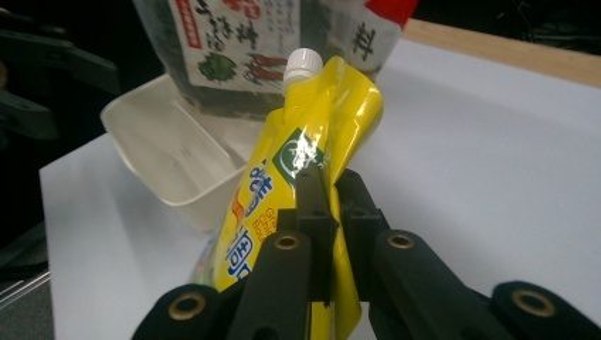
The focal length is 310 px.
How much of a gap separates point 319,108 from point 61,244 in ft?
1.06

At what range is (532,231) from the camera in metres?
0.21

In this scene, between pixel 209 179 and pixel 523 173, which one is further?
pixel 209 179

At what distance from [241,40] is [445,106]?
8.58 inches

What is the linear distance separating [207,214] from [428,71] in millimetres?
305

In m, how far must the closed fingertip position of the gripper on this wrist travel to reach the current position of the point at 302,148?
0.02

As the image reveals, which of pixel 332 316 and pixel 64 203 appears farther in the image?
pixel 64 203

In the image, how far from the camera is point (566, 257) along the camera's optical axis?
0.650 feet

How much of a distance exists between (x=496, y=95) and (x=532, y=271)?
19.5 centimetres

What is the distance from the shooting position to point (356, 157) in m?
0.30

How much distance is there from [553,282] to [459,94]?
20.8 centimetres

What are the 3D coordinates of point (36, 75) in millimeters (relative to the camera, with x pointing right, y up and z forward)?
(-216, 77, 250)

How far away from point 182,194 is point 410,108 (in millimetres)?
256

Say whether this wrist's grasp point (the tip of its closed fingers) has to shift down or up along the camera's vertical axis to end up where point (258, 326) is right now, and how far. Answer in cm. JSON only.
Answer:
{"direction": "down", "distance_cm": 1.8}

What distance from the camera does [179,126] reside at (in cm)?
33.4

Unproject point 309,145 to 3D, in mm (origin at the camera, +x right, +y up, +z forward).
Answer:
(4, 9, 117)

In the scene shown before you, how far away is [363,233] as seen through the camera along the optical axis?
3.11 inches

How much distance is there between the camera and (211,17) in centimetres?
22.5

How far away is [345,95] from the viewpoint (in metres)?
0.12

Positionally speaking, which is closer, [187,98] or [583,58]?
[187,98]

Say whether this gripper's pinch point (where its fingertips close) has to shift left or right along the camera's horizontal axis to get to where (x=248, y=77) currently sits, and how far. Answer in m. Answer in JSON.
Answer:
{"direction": "left", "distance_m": 0.052}

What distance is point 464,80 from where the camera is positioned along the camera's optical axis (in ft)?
1.14

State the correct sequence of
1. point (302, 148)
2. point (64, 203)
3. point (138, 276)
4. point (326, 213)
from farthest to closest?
point (64, 203)
point (138, 276)
point (302, 148)
point (326, 213)

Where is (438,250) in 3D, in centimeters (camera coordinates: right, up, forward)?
(9.9, -5.7, 21.9)

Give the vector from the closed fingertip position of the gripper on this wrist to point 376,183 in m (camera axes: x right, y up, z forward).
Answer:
(0.059, -0.005, 0.160)

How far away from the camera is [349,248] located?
0.08 m

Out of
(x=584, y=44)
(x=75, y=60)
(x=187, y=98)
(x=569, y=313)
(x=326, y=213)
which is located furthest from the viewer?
(x=584, y=44)
